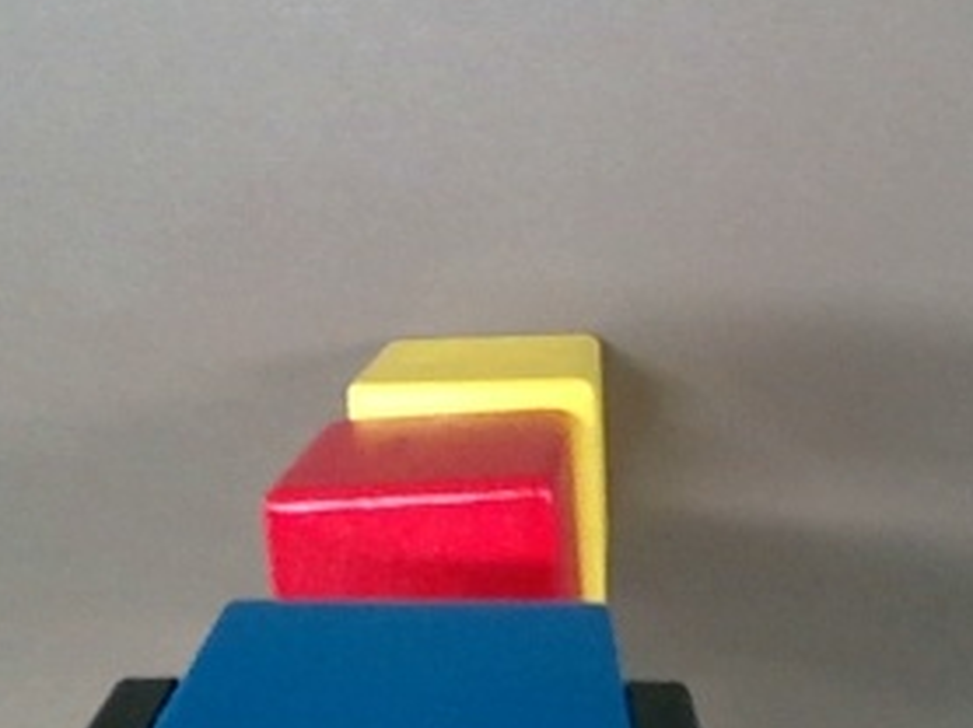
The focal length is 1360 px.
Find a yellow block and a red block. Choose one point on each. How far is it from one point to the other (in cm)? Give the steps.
Yellow block: pixel (470, 372), depth ≈ 27.9 cm
Red block: pixel (425, 505), depth ≈ 22.3 cm
Difference in the image plane ≈ 1.9 cm
Depth difference = 27.9 - 22.3 = 5.6 cm
Straight-line distance = √(difference in the image plane² + depth difference²) = √(1.9² + 5.6²) = 5.9 cm
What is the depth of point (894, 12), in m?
0.298
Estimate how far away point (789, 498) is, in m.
0.316
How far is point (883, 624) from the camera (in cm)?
31.8
